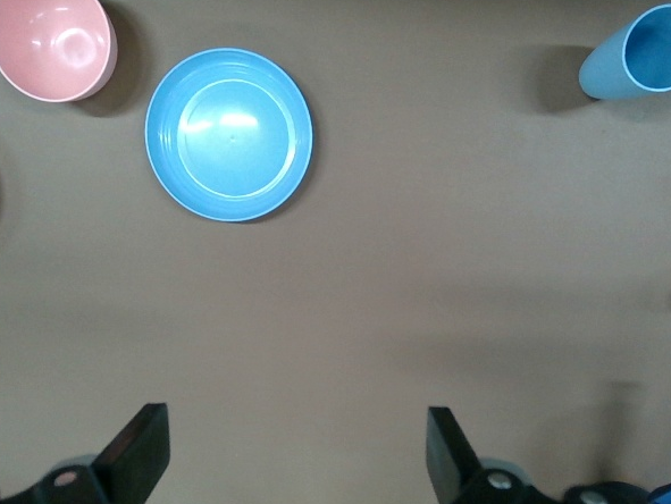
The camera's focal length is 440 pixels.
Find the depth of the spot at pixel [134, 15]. ~0.516m
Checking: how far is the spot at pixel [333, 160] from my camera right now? ~0.538m
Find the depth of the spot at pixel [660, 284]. ~0.555m
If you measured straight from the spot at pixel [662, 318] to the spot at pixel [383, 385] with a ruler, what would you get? ~0.369m
